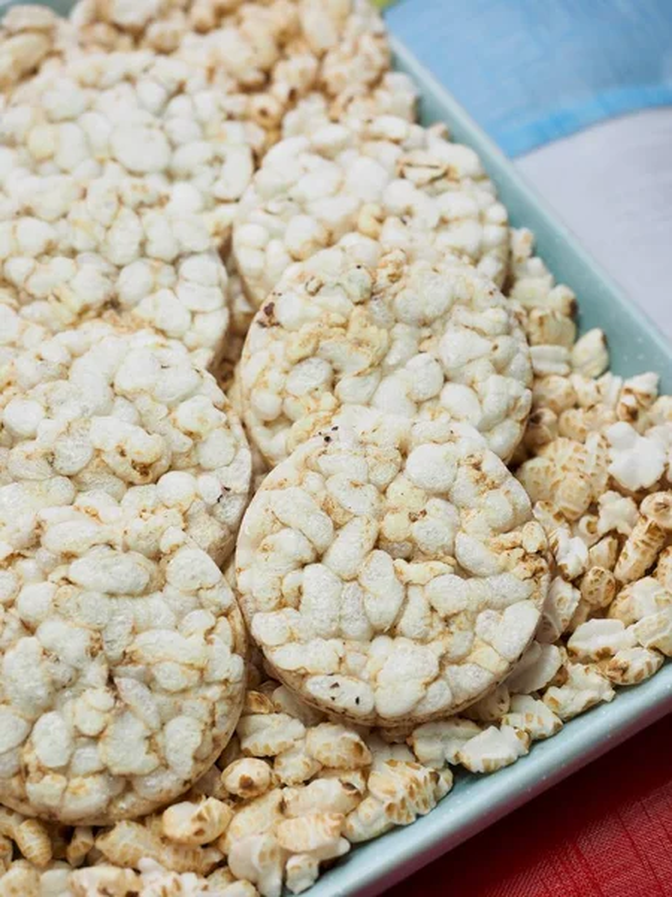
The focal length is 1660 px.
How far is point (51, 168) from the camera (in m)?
0.543
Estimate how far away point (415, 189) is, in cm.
54.0
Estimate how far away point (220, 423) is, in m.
0.482
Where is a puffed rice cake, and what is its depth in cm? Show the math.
Pixel: (392, 568)
Edge pixels: (362, 410), (418, 721)
Apparent span = sqrt((418 - 362)^2 + (721 - 410)^2) = 316 px
Actual span: about 8.7 cm
Distance = focal length * actual span / apparent span = 1660 * 8.7 / 316 = 45.7 cm
